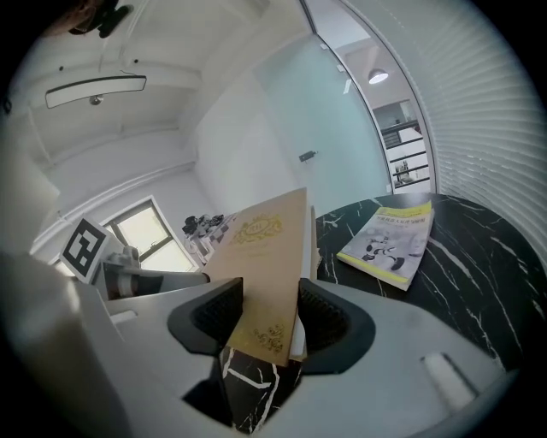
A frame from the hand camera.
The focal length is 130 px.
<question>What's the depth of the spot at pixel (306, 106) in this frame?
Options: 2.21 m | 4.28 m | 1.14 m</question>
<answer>1.14 m</answer>
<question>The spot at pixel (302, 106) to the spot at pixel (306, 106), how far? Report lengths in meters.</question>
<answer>0.05 m</answer>
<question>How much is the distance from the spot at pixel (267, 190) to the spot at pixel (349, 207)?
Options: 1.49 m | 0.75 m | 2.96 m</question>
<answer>1.49 m</answer>
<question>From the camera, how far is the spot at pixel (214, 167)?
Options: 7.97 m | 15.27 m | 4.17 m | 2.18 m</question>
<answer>2.18 m</answer>
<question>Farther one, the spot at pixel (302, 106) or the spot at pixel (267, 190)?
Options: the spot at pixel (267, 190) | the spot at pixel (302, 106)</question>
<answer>the spot at pixel (267, 190)</answer>
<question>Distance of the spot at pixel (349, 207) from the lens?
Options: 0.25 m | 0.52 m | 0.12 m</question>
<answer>0.52 m</answer>
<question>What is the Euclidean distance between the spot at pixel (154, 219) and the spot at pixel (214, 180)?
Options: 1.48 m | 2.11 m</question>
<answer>1.48 m</answer>
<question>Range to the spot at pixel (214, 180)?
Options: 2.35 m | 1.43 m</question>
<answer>2.35 m</answer>
